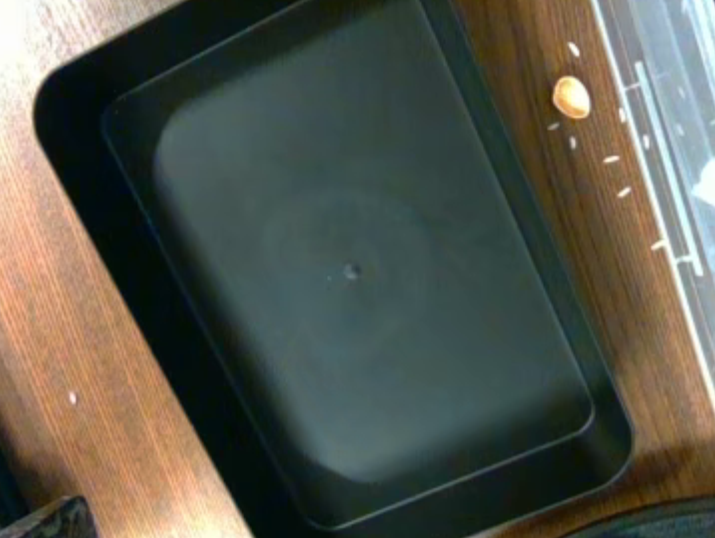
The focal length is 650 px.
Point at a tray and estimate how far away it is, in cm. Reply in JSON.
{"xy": [276, 141], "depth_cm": 31.5}
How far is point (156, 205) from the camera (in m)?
0.324
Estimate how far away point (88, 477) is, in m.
0.358
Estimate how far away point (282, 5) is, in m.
0.298
